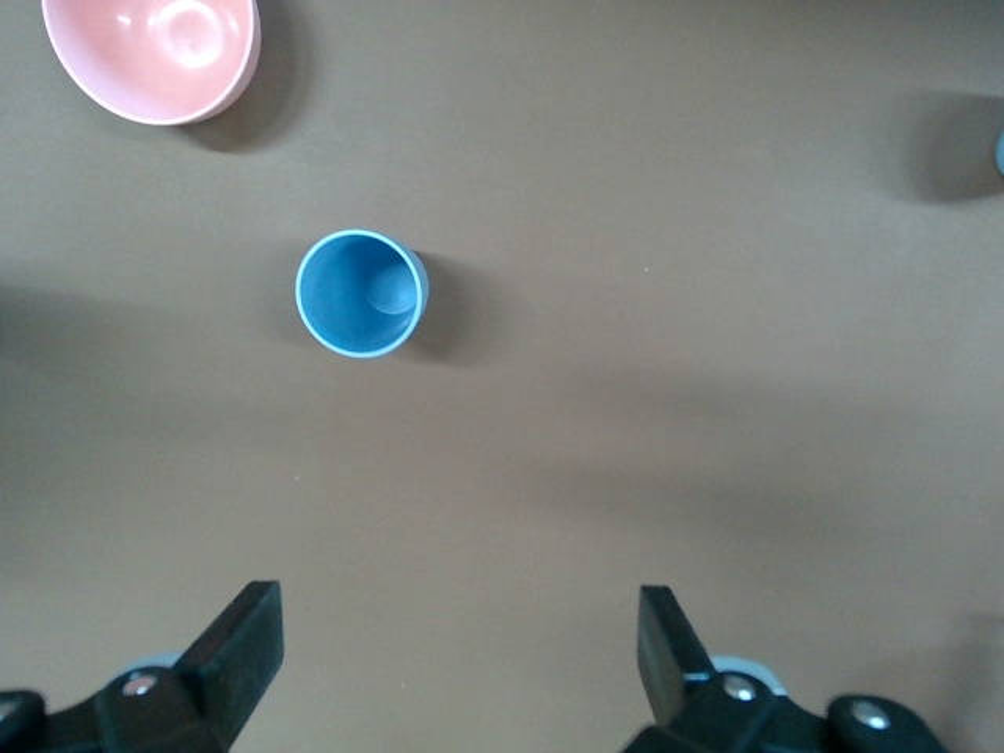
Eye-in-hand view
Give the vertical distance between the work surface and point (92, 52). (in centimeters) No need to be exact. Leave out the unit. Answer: 4
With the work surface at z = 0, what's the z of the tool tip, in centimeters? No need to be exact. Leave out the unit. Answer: 34
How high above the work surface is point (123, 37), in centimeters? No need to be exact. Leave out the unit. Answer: 2
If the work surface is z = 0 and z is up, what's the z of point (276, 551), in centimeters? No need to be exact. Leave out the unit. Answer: 0
